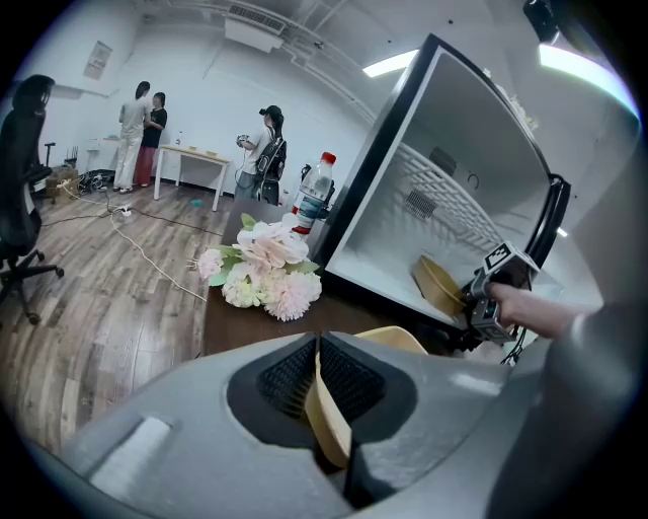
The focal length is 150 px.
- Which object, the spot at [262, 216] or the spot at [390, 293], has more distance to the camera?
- the spot at [262, 216]
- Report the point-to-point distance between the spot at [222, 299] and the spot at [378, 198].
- approx. 40 centimeters
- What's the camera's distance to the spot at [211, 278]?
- approx. 14 centimeters
